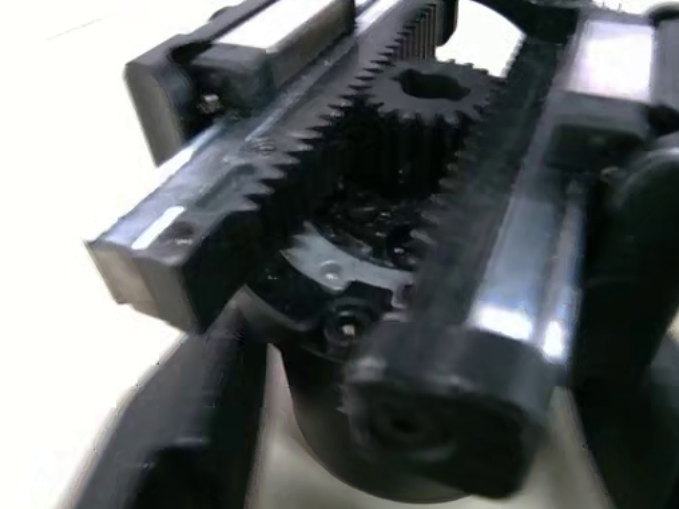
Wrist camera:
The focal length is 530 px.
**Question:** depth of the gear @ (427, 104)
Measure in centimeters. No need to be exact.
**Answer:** approximately 7 centimeters

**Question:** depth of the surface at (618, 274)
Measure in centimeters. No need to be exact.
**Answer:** approximately 5 centimeters

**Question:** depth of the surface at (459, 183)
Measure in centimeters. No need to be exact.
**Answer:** approximately 5 centimeters

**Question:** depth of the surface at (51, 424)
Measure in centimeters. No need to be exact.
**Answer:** approximately 10 centimeters

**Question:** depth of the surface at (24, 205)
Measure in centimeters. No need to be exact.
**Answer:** approximately 14 centimeters

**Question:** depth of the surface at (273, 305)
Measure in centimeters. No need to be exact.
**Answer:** approximately 6 centimeters

